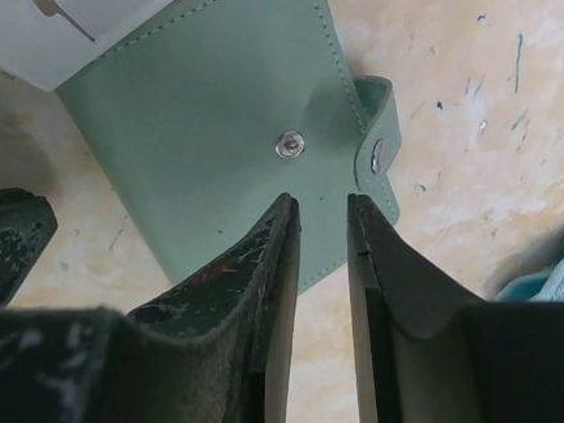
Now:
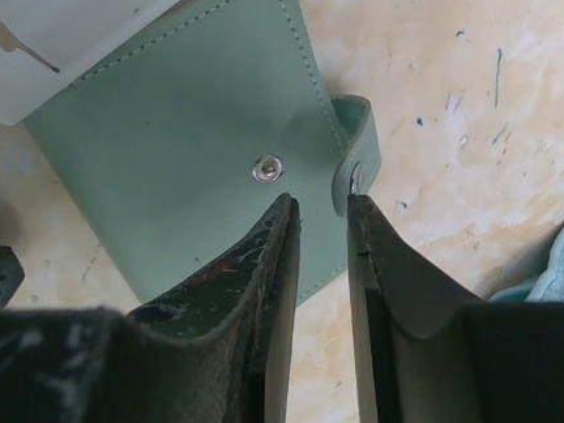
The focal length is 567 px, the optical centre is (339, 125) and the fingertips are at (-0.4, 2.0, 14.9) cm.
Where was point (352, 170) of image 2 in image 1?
[373, 150]
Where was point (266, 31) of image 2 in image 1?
[291, 10]
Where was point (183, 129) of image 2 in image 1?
[209, 104]
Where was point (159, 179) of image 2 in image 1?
[185, 153]
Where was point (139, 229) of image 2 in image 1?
[164, 203]
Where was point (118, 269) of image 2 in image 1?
[144, 240]
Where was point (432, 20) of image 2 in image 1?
[454, 4]
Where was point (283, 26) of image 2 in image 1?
[308, 5]
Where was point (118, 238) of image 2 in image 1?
[144, 211]
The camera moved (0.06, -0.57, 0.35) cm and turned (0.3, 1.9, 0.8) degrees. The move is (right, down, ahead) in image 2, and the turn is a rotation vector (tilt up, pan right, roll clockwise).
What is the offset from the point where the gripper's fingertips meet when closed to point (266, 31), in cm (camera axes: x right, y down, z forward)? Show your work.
Same point in image 1: (291, 10)
Lens distortion: small, but the point shifts too little to triangulate reliably
Depth by eye ≈ 15.2 cm
Right of the camera = (x − centre x) × depth ÷ focal length = (266 − 339) × 15.2 ÷ 567 = -2.0 cm
Down from the camera = (y − centre y) × depth ÷ focal length = (31 − 125) × 15.2 ÷ 567 = -2.5 cm
From the fingertips = (right, down, depth) − fingertips = (-2.0, -2.5, 15.2) − (-0.4, 2.0, 14.9) = (-1.6, -4.5, 0.3) cm
Between the fingers? no
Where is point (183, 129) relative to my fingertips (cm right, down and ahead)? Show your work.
Same point in image 1: (209, 104)
Lens distortion: small
With the camera's turn undone = (209, 104) rotated by (-0.3, -1.9, -0.8) degrees = (189, 109)
Parallax in y = 109 − 129 = -20 px
Pixels from centre = 109 − 125 = -16 px
Depth = (focal length × move down − pixels from centre × move ahead) ÷ parallax = (567 × (-0.57) − (-16) × 0.35) ÷ (-20) = (-323.19 − (-5.6)) ÷ (-20) = -317.59 ÷ (-20) = 15.9 cm
Right of the camera = (x − centre x) × depth ÷ focal length = (183 − 339) × 15.9 ÷ 567 = -4.4 cm
Down from the camera = (y − centre y) × depth ÷ focal length = (129 − 125) × 15.9 ÷ 567 = 0.1 cm
From the fingertips = (right, down, depth) − fingertips = (-4.4, 0.1, 15.9) − (-0.4, 2.0, 14.9) = (-4.0, -1.9, 1.0) cm
Between the fingers? no
